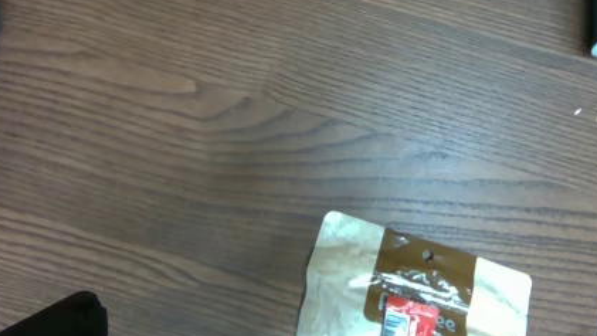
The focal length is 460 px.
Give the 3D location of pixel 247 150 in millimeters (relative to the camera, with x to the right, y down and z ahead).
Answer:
(-36, -12, 336)

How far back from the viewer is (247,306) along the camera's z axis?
0.334 metres

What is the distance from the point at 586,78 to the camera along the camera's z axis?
1.037 feet

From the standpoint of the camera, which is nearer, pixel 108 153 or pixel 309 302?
pixel 309 302

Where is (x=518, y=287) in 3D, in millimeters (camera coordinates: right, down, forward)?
(157, 85, 315)

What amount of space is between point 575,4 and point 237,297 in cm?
32.7

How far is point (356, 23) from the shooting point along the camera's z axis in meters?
0.331

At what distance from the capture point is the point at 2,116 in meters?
0.353

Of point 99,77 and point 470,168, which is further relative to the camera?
point 99,77

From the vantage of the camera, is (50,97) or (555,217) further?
(50,97)

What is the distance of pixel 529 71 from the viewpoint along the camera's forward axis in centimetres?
32.0

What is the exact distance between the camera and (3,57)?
0.353 metres

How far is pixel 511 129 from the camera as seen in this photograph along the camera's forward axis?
320 mm

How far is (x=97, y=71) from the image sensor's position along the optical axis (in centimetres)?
34.7

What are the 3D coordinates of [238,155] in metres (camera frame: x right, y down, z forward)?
(-0.042, -0.009, 0.337)

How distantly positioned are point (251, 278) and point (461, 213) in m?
0.157

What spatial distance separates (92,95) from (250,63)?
116 mm

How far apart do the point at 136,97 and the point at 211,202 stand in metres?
0.093

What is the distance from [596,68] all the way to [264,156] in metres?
0.252

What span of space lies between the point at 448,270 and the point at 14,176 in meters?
0.316

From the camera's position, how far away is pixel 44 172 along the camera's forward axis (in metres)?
0.349
